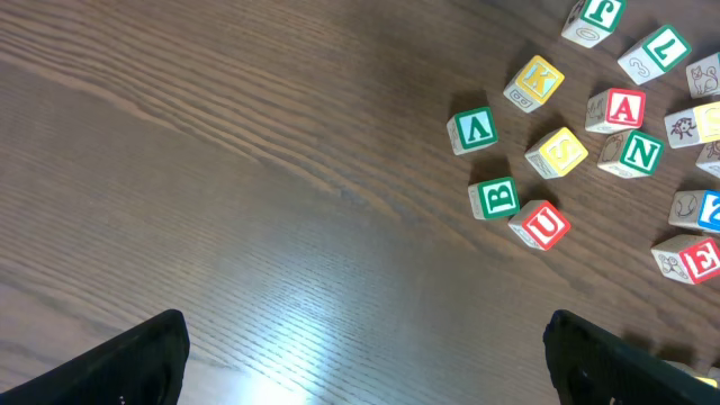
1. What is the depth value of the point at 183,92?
Approximately 34 centimeters.
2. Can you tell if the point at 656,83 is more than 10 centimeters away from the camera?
yes
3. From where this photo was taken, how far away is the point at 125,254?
Roughly 33 centimeters.
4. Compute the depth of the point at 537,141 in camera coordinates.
I'd say 33 centimeters.
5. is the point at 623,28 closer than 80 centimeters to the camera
yes
